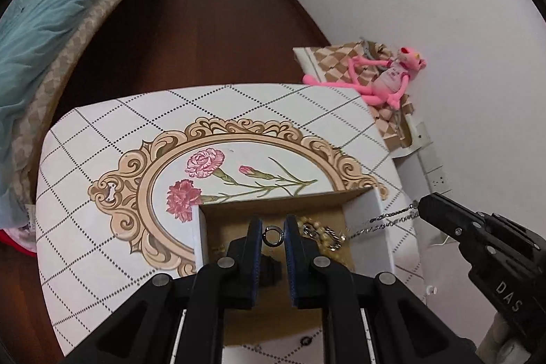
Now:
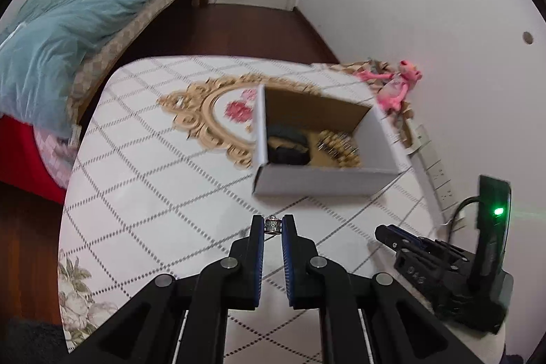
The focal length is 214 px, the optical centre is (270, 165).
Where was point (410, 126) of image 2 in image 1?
[410, 122]
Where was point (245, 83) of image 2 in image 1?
[191, 142]
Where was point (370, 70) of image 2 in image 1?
[363, 52]
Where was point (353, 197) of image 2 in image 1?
hidden
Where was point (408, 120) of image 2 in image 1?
[407, 116]
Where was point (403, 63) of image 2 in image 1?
[404, 51]
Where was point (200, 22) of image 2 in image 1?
[167, 4]
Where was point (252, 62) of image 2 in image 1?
[202, 96]
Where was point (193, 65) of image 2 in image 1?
[125, 118]
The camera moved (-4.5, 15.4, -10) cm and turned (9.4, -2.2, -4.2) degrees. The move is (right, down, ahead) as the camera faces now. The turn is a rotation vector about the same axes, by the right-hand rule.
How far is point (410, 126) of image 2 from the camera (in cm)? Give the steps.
In image 1: (410, 122)
Lens distortion: too large to triangulate
Estimated depth ~ 73.8 cm
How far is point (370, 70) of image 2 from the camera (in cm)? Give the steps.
In image 1: (363, 52)
Lens distortion: too large to triangulate
Estimated depth ~ 88.3 cm
